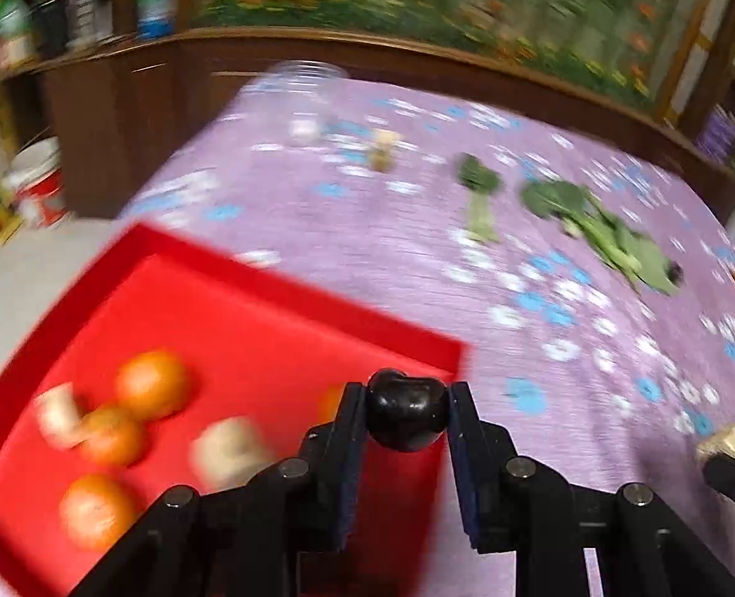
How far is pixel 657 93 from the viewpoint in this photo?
1.028 m

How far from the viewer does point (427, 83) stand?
1.113 m

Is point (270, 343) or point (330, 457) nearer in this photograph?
point (330, 457)

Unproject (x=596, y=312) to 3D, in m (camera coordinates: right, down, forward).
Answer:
(0.195, 0.013, 0.289)

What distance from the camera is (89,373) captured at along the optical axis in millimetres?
187

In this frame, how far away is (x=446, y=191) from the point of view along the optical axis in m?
0.382

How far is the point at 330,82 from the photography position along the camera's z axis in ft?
1.285

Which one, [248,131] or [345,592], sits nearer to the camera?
[345,592]

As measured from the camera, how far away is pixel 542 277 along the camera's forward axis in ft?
1.021

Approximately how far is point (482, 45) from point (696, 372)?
122.5cm

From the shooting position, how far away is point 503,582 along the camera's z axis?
0.150 meters

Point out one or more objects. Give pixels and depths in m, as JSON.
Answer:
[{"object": "red tray", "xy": [267, 326], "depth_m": 0.236}, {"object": "dark plum", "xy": [405, 416], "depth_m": 0.109}]

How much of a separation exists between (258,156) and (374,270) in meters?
0.205

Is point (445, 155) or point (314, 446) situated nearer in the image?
point (314, 446)

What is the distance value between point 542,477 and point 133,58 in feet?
4.828

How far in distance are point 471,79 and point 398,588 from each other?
4.294 ft

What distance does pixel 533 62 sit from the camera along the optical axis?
106.8 cm

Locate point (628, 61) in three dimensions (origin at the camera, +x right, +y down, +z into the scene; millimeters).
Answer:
(958, -903, 1007)
